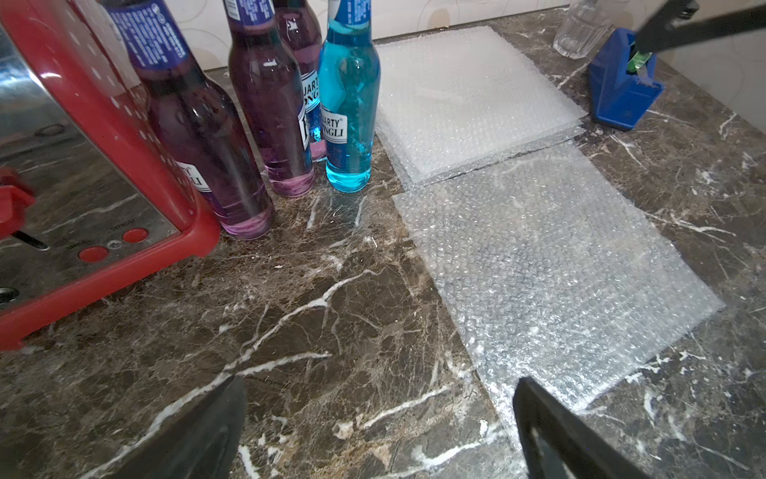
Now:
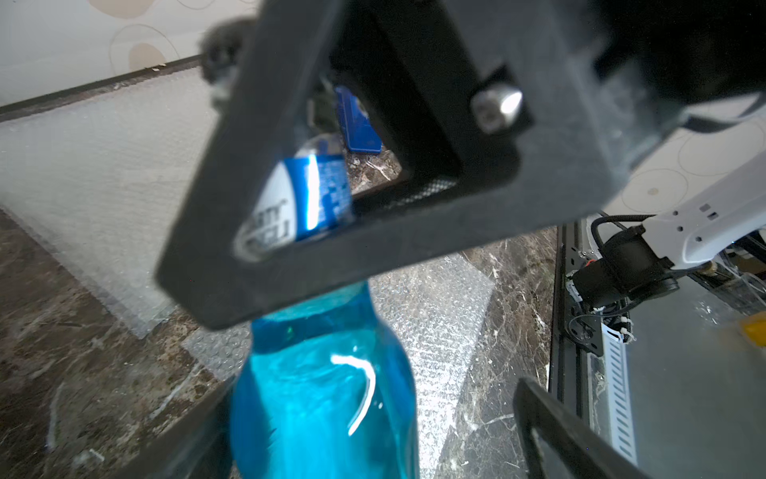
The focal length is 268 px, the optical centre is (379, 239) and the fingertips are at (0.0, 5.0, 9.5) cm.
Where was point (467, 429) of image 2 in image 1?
[669, 431]
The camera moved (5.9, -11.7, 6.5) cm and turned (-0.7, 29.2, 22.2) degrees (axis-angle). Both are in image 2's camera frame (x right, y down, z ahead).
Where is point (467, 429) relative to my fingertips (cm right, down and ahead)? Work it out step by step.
In image 1: (669, 431)
Lens distortion: small
With the camera's turn undone = (669, 431) rotated by (0.7, -29.2, -22.2) degrees = (497, 304)
Disparity in y = 304 − 429 = -125 px
Pixels from centre = 304 − 239 = 65 px
Depth = (focal length × move down − pixels from centre × move ahead) / disparity = (268 × (-11.7) − 65 × 6.5) / (-125) = (-3135.6 − 422.5) / (-125) = -3558.1 / (-125) = 28.5 cm
Right of the camera ≈ 9.4 cm
Down from the camera ≈ 19.0 cm
Offset = (right, down, depth) − fingertips = (9.4, 19.0, 28.5) − (0.0, 5.0, 9.5) = (9.4, 14.0, 19.0) cm
Between the fingers? no
